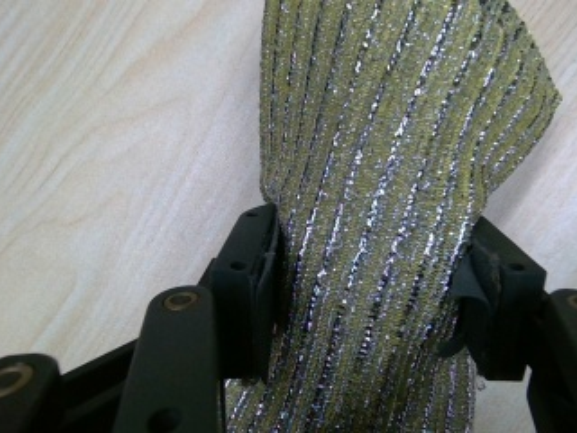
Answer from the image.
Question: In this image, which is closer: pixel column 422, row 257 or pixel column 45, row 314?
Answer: pixel column 422, row 257

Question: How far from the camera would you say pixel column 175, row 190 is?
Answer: 0.132 meters

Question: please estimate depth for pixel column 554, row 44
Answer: 0.108 meters

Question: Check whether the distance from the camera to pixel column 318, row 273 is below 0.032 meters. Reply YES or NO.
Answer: NO

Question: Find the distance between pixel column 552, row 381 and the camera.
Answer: 0.061 meters

